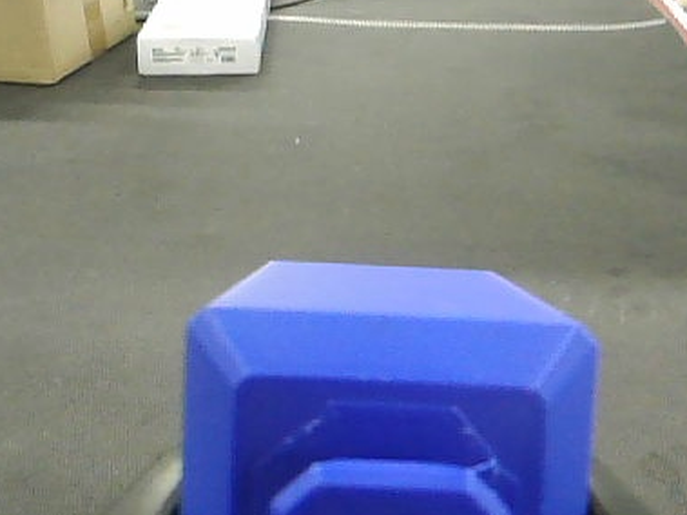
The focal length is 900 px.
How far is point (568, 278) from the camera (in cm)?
65.1
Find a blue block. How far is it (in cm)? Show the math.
Location: (390, 419)
Endpoints: (185, 474), (587, 494)
Apparent size = sqrt((587 - 185)^2 + (494 - 474)^2) = 402 px
Physical size ≈ 4.7 cm
Distance from the camera = focal length * physical size / apparent size = 900 * 4.7 / 402 = 10.5 cm
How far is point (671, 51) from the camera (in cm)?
115.9
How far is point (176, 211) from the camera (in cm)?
74.1
